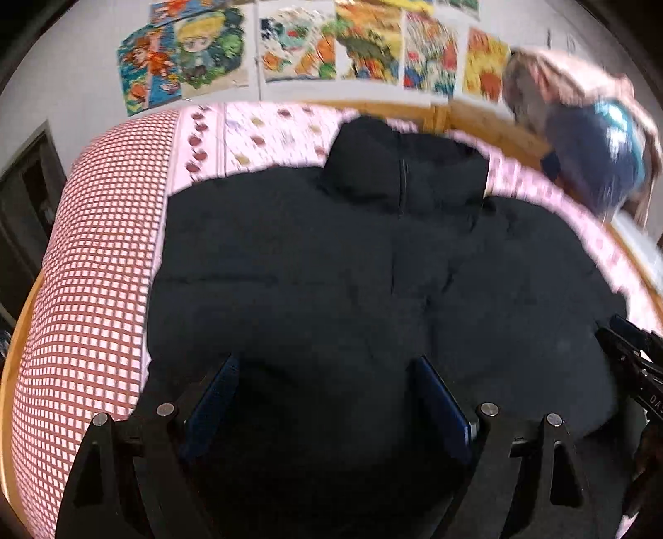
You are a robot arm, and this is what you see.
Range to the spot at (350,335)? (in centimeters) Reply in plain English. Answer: The image puts the spot at (350,335) at a depth of 14.3 cm.
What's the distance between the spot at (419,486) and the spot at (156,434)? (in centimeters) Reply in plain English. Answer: The spot at (419,486) and the spot at (156,434) sit about 11.0 cm from each other.
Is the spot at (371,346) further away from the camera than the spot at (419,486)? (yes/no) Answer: yes
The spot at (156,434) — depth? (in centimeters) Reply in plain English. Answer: The spot at (156,434) has a depth from the camera of 5.6 cm.
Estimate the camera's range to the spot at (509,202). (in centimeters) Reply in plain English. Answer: The camera is separated from the spot at (509,202) by 28.1 cm.
